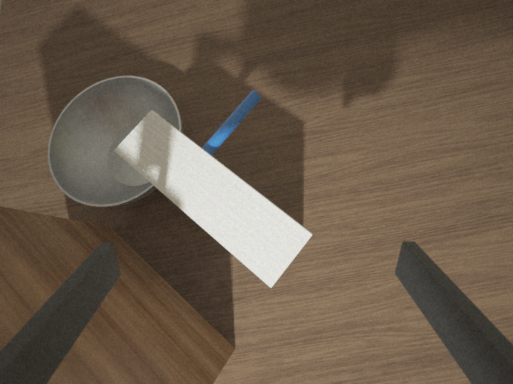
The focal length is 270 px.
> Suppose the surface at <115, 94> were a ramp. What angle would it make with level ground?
62 deg
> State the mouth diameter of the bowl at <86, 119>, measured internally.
0.113 m
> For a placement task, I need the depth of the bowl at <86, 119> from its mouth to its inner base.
0.038 m
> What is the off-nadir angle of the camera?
16 deg
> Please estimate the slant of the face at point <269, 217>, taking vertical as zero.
90 deg
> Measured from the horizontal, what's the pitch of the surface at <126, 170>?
0 deg
